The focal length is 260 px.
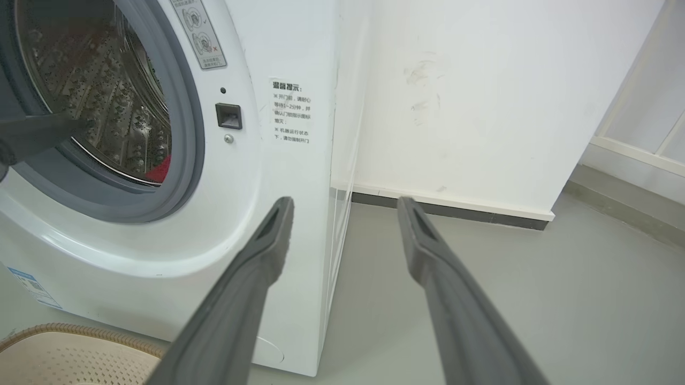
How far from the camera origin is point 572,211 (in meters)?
1.018

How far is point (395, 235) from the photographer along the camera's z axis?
84.0cm

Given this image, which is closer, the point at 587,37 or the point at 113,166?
the point at 113,166

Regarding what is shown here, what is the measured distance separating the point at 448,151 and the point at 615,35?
1.570 ft

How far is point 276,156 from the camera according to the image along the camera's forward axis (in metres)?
0.232

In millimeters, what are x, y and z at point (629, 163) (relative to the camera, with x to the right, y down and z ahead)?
(1286, -116, 1110)

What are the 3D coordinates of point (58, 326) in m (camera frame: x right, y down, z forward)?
(-0.430, 0.209, 0.374)

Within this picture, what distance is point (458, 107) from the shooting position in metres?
0.752

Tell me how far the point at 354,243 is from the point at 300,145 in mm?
615

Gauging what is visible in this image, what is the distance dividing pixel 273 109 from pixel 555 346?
2.493 ft

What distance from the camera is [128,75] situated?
0.613 meters

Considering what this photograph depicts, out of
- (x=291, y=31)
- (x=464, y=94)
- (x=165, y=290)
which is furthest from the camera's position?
(x=464, y=94)

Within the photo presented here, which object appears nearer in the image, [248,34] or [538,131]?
[248,34]

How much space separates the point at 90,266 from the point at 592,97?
115.6 cm

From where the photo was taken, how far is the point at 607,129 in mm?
1109

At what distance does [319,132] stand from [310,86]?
0.116 ft

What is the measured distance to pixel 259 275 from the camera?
0.256 ft

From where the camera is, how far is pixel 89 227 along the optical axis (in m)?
0.369

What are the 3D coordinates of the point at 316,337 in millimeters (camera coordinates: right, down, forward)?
(-37, 221, 391)

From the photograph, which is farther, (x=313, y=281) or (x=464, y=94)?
(x=464, y=94)

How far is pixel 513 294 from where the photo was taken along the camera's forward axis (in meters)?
0.676

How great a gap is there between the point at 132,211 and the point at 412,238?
381 millimetres

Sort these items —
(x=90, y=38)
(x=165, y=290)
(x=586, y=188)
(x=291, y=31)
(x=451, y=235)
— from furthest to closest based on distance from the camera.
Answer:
(x=586, y=188) → (x=451, y=235) → (x=90, y=38) → (x=165, y=290) → (x=291, y=31)
